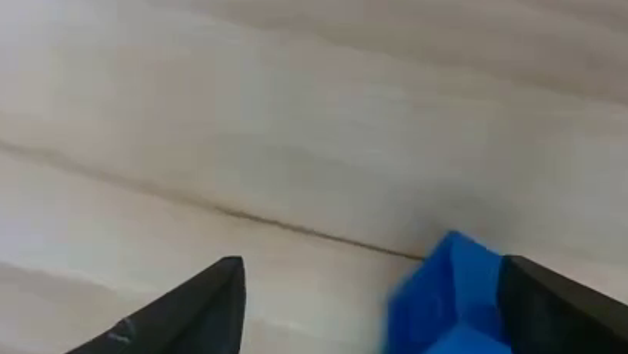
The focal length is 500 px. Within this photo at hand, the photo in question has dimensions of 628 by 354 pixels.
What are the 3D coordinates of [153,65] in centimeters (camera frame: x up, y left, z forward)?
(2.5, 3.7, 11.7)

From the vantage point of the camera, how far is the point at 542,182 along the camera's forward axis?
11.3 centimetres

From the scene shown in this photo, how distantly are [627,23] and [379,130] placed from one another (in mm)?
53

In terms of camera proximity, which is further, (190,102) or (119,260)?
(119,260)

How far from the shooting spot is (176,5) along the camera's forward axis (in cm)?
10.9

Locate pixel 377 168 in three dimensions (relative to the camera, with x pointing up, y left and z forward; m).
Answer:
(0.002, -0.015, 0.120)

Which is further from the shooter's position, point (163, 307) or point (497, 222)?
point (497, 222)

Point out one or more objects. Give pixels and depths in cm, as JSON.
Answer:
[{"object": "blue block", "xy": [451, 331], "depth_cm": 10.1}]

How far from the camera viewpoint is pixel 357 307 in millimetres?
144

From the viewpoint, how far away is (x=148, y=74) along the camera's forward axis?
118mm

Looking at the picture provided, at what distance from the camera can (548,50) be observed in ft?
0.32

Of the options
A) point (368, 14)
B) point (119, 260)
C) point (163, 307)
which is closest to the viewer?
point (163, 307)

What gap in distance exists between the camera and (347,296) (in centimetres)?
14.3

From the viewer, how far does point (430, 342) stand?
0.11 m

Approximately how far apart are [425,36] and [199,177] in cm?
6.7

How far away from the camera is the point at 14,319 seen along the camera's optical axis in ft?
0.59

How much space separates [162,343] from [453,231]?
79mm

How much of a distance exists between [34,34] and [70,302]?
91 mm
